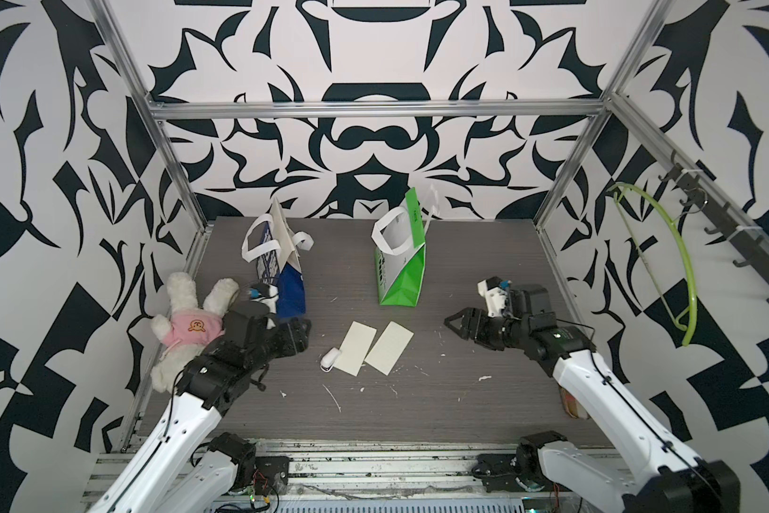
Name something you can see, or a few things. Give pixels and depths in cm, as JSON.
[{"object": "green hose loop", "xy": [678, 323], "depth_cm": 71.2}]
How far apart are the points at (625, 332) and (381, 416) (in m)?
0.64
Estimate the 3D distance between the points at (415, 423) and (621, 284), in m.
0.62
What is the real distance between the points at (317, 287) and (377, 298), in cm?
18.2
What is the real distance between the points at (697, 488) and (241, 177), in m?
1.17
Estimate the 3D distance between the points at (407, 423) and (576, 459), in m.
0.35
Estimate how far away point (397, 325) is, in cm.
97.8
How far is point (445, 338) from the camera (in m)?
0.96
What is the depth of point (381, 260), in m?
1.05
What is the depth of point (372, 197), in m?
1.21
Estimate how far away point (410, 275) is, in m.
0.95
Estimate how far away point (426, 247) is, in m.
0.83
